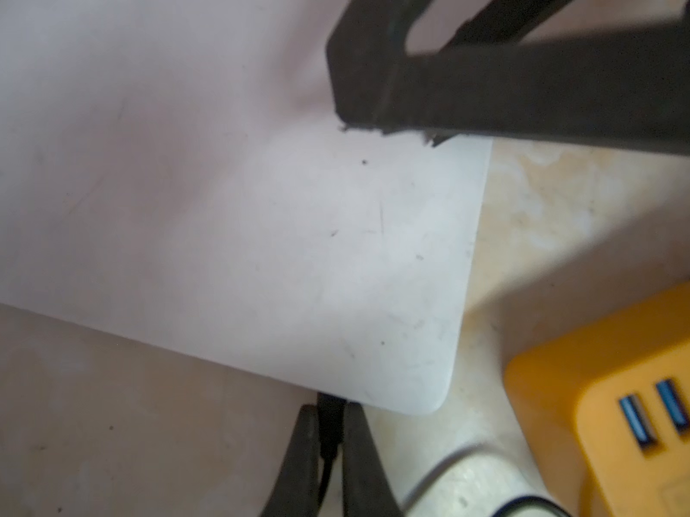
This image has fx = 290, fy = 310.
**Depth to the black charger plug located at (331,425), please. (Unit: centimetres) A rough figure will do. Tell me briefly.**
Maybe 9 cm.

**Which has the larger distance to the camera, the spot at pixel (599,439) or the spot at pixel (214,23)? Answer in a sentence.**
The spot at pixel (214,23) is more distant.

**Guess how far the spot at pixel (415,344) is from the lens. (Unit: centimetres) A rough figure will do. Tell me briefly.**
Looks like 9 cm.

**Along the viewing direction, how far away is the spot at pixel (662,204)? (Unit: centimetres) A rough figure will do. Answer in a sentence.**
I'd say 11 cm.

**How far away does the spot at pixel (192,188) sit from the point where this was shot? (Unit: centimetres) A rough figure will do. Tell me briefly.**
About 9 cm.

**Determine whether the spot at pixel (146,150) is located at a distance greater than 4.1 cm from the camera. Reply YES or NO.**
YES

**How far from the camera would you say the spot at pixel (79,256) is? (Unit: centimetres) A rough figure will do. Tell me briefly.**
Approximately 9 cm.

